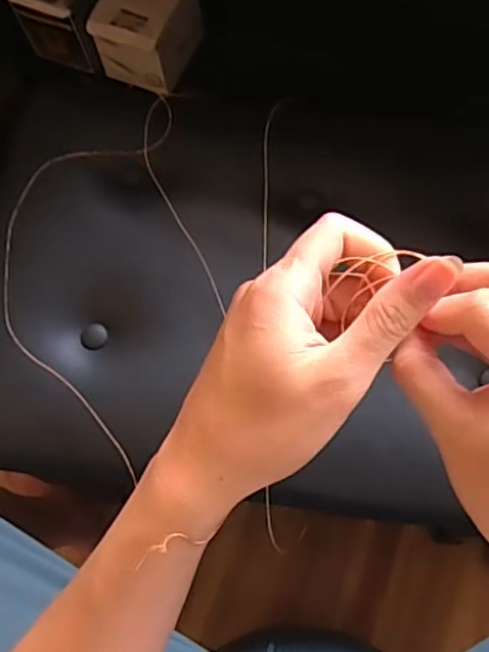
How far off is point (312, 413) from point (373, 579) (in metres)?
0.771

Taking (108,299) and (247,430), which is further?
(108,299)

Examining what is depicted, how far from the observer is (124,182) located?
1.704 ft

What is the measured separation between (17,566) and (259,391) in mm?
313

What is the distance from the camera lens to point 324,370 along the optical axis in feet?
0.781

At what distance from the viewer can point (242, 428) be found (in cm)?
24.1

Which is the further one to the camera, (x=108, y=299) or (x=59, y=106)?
(x=59, y=106)

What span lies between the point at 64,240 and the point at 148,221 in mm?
69

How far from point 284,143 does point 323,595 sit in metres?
0.670

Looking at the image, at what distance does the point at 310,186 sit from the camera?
1.805ft

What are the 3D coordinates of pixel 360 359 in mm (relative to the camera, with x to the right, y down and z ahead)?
(45, 13, 239)

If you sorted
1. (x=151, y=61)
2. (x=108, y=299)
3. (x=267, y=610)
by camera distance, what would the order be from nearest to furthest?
(x=108, y=299) → (x=267, y=610) → (x=151, y=61)

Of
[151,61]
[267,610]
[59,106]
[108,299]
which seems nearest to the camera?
[108,299]

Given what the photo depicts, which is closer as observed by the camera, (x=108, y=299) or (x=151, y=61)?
(x=108, y=299)

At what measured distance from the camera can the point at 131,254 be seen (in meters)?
0.513

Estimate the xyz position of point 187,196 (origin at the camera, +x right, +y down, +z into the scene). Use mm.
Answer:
(-46, -105, 520)

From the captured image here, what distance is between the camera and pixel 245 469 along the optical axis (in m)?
0.244

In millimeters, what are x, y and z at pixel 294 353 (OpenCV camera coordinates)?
(19, 11, 240)

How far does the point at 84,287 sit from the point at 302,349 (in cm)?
30.8

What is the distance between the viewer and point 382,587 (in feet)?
2.953

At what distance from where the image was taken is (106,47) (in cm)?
110.7

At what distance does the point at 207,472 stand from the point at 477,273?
0.141 meters

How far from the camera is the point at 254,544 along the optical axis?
92.7 cm
